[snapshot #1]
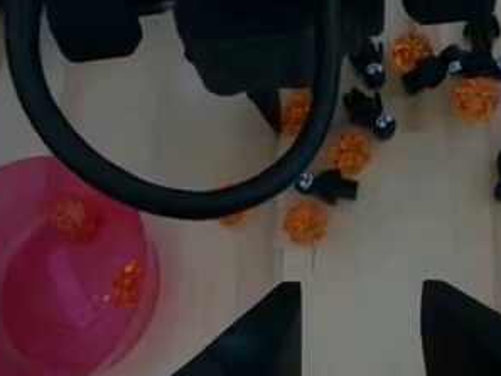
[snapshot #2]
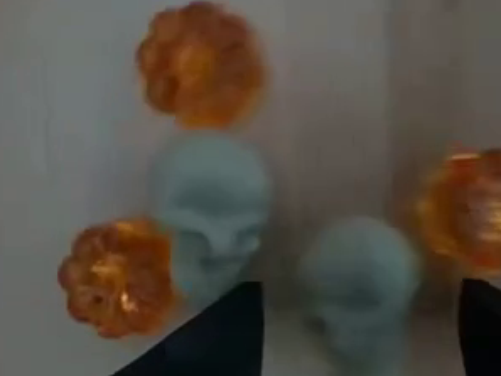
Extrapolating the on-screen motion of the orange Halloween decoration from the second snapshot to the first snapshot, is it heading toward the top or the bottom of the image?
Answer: the bottom
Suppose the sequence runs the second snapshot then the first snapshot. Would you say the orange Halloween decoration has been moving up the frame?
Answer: no
